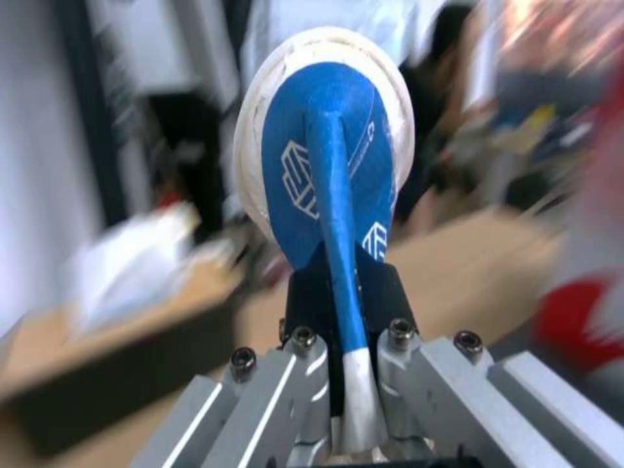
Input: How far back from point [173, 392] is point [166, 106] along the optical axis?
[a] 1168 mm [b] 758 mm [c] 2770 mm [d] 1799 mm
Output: d
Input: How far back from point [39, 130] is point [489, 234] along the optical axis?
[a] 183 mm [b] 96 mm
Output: a
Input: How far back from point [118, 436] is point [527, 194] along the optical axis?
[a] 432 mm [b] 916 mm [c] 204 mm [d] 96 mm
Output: b
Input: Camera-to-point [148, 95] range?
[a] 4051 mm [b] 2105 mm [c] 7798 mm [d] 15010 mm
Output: b
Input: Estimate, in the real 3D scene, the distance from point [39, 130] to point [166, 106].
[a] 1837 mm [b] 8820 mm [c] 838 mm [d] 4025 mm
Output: a
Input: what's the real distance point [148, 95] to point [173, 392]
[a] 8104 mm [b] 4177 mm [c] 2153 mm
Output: c
